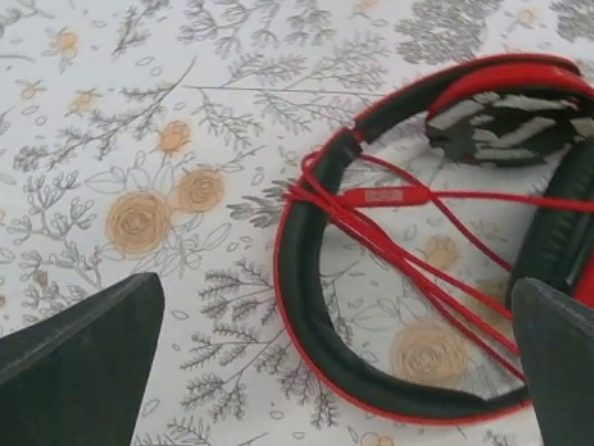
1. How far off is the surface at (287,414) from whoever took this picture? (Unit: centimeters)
about 31.3 centimeters
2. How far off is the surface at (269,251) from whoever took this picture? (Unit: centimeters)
about 33.9 centimeters
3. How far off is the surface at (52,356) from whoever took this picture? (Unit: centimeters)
about 9.9 centimeters
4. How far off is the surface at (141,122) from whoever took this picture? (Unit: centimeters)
about 37.5 centimeters
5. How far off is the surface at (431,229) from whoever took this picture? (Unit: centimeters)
about 32.5 centimeters
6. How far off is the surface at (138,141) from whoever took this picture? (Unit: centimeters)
about 37.2 centimeters
